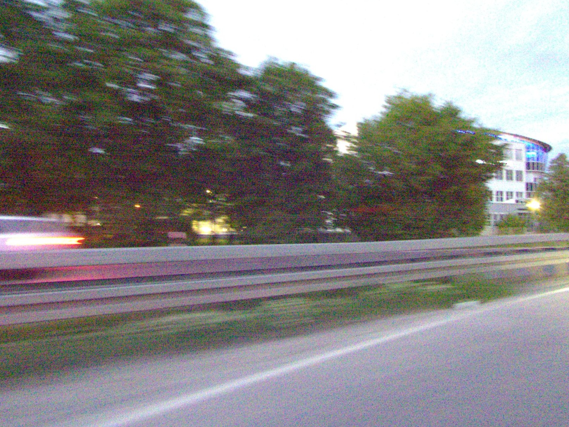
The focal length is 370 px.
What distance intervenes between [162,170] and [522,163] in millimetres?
71604

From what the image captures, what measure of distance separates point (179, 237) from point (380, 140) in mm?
13458

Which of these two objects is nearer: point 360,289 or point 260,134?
point 360,289

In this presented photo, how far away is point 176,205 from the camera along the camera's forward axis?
17.1 meters

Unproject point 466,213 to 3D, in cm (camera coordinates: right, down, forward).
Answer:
(1261, 2, 2637)

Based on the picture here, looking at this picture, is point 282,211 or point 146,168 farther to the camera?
point 282,211

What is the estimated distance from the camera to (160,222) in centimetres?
1656

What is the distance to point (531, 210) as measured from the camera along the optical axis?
5212 cm

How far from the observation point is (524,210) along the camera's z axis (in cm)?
6113

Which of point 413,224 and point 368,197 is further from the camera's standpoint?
point 368,197

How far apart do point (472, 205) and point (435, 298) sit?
934 inches

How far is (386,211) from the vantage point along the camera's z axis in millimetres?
24653

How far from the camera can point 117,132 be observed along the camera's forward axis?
1573cm

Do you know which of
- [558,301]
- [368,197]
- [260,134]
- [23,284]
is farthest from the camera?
[368,197]

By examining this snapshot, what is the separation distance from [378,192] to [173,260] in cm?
2114

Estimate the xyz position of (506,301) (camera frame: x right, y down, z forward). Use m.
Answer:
(4.43, 1.69, 7.58)

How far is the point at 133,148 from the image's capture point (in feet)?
51.4

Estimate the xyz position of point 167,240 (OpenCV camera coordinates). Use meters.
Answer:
(-5.42, 1.20, 16.86)

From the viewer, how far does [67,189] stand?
15177 mm

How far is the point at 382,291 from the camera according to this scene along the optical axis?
642 cm

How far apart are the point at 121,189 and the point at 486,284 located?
1420cm

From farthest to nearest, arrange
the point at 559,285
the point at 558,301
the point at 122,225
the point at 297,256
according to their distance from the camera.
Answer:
the point at 122,225
the point at 559,285
the point at 558,301
the point at 297,256

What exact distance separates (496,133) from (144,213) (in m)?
22.5
